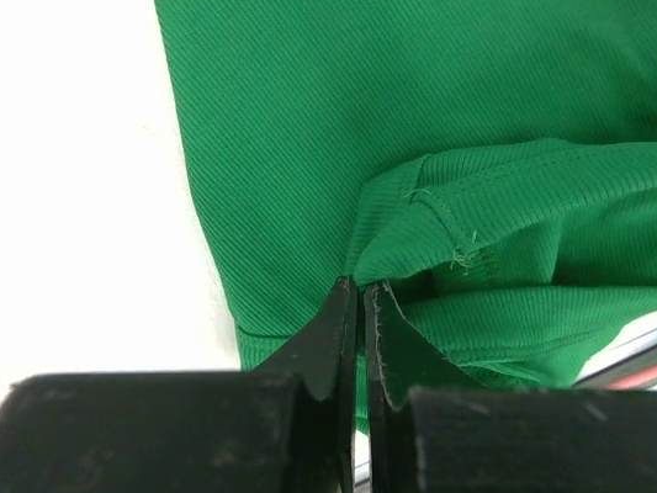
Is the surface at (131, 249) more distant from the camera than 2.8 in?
Yep.

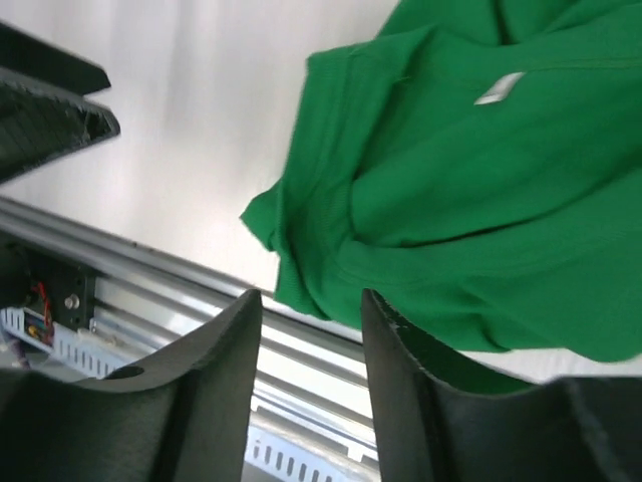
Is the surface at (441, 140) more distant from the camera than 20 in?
Nope.

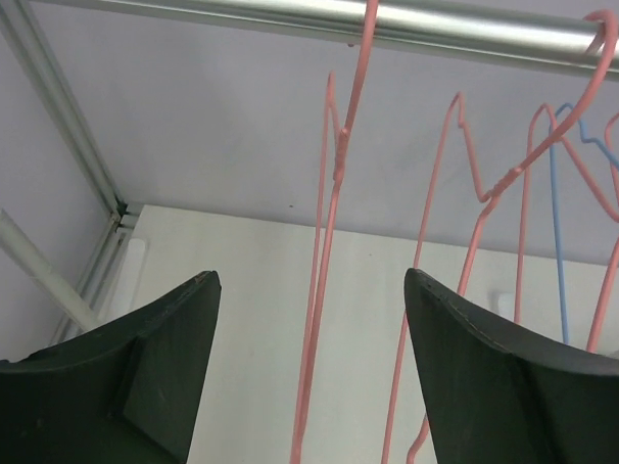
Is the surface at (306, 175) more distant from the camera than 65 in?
Nope.

